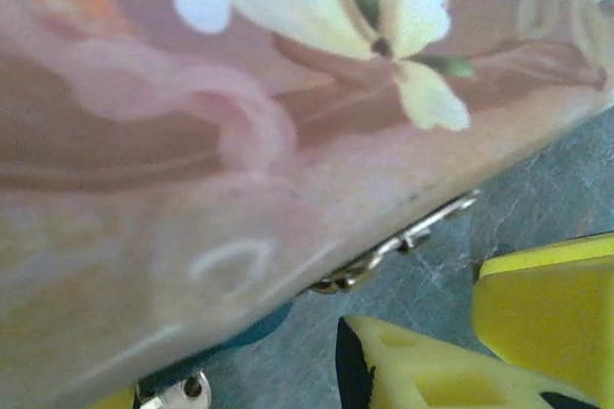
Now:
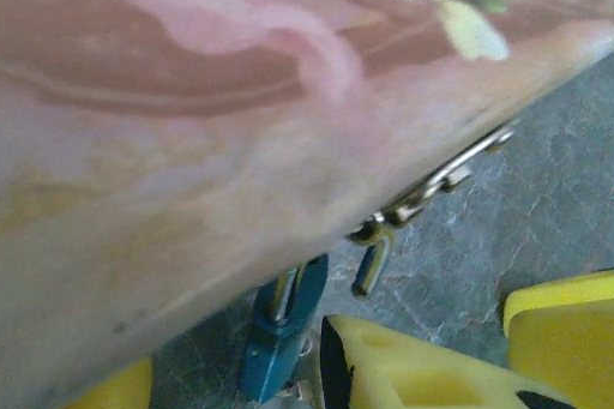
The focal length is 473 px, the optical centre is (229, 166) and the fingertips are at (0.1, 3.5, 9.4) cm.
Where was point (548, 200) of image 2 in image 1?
[545, 156]
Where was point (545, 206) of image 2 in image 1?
[543, 162]
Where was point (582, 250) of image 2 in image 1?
[578, 204]
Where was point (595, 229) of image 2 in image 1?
[590, 186]
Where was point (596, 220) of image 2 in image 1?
[592, 177]
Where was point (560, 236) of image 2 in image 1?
[557, 191]
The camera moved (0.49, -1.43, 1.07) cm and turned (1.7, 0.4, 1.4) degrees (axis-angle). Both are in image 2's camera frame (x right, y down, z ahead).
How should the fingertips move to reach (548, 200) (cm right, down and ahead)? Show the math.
Same point in image 1: (545, 156)
Lens distortion: small
With the camera's turn undone = (545, 156) rotated by (-1.7, -0.4, -1.4) degrees = (540, 162)
Parallax in y = 162 - 200 = -38 px
Pixels from centre = 162 - 166 = -4 px
Depth = (focal length · move down - pixels from centre · move ahead) / parallax = (473 · (-1.43) - (-4) · 1.07) / (-38) = (-676.39 - (-4.28)) / (-38) = -672.11 / (-38) = 17.7 cm
Right of the camera ≈ 12.1 cm
Down from the camera ≈ 1.3 cm
Offset = (right, down, depth) - fingertips = (12.1, 1.3, 17.7) - (0.1, 3.5, 9.4) = (12.0, -2.2, 8.3) cm
Would the fingertips close on that exact spot? no
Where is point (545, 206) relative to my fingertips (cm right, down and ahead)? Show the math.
Same point in image 1: (543, 162)
Lens distortion: small
With the camera's turn undone = (543, 162) rotated by (-1.7, -0.4, -1.4) degrees = (538, 168)
Parallax in y = 168 - 206 = -38 px
Pixels from centre = 168 - 166 = 2 px
Depth = (focal length · move down - pixels from centre · move ahead) / parallax = (473 · (-1.43) - 2 · 1.07) / (-38) = (-676.39 - 2.14) / (-38) = -678.53 / (-38) = 17.9 cm
Right of the camera = (x - centre x) · depth / focal length = (545 - 229) · 17.9 / 473 = 12.0 cm
Down from the camera = (y - centre y) · depth / focal length = (206 - 166) · 17.9 / 473 = 1.5 cm
Offset = (right, down, depth) - fingertips = (12.0, 1.5, 17.9) - (0.1, 3.5, 9.4) = (11.9, -2.0, 8.5) cm
Would the fingertips close on that exact spot? no
